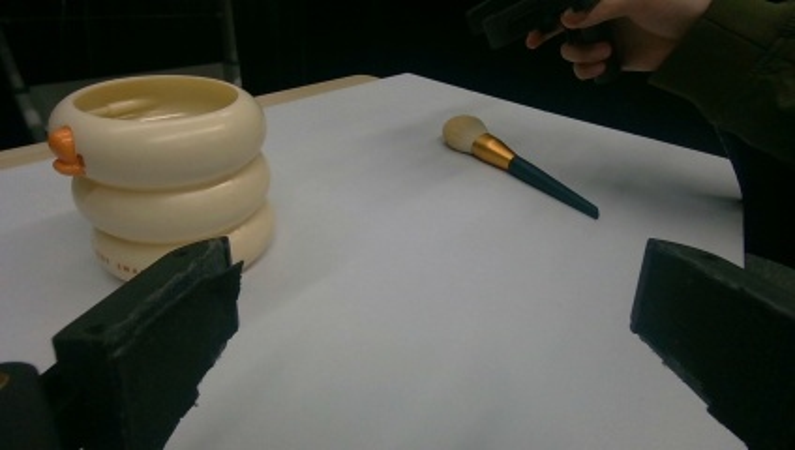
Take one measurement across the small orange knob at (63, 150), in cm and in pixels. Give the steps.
Actual size ≈ 2.1 cm
Edges: (56, 130), (72, 174)
Size in the image = √((72 − 56)² + (174 − 130)²) = 47 px
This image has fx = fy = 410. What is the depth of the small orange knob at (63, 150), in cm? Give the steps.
Distance from the camera = focal length × actual size / size in the image = 410 × 2.1 / 47 = 18.3 cm
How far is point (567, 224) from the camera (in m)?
0.34
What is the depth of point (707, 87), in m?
0.33
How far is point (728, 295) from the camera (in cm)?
6.8
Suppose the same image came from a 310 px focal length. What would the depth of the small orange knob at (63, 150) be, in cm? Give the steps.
Distance from the camera = focal length × actual size / size in the image = 310 × 2.1 / 47 = 13.9 cm
